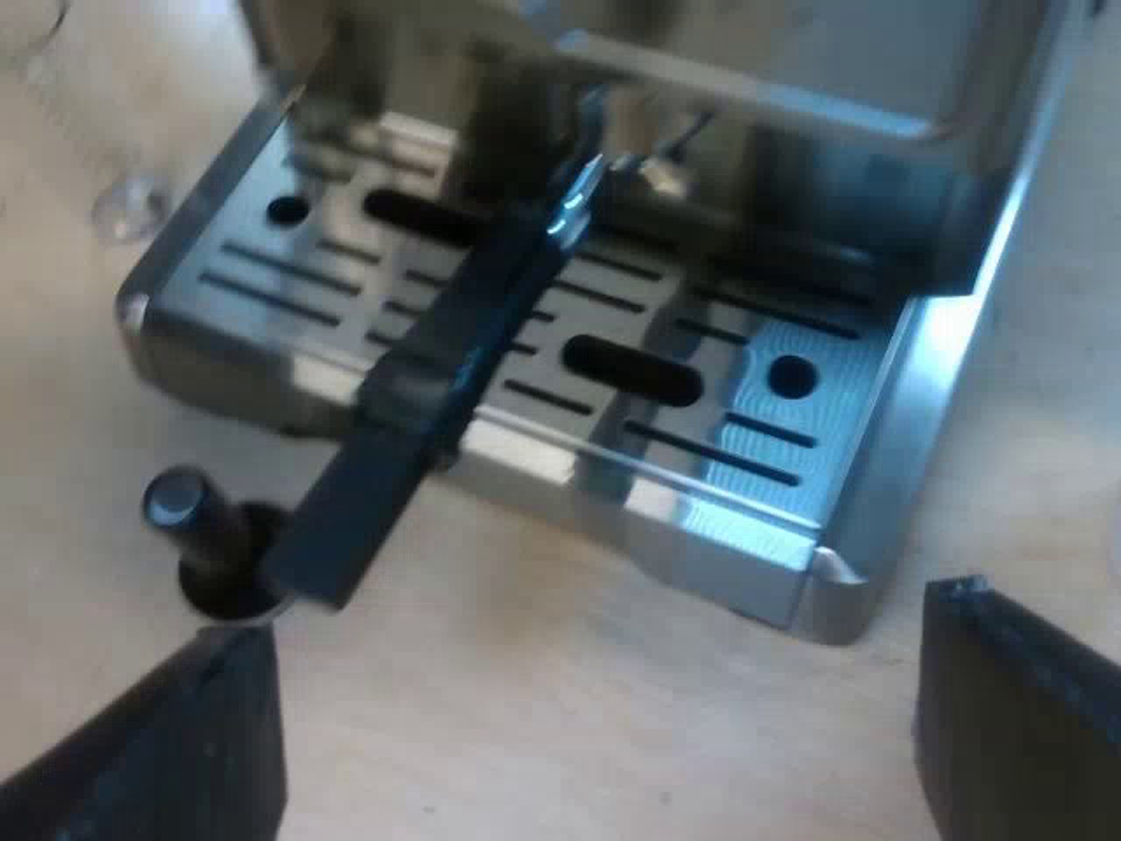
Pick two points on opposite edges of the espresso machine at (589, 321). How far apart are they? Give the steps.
Actual size ≈ 33.5 cm
Edges: (119, 321), (978, 321)
Size in pixels = 978 - 119 = 859 px
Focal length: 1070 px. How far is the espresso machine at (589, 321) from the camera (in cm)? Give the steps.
Depth = focal length * actual size / size in pixels = 1070 * 33.5 / 859 = 41.7 cm
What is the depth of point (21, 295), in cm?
51.8
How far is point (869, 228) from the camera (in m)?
0.396
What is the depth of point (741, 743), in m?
0.385
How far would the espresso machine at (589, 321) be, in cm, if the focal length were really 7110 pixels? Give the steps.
Depth = focal length * actual size / size in pixels = 7110 * 33.5 / 859 = 277.3 cm
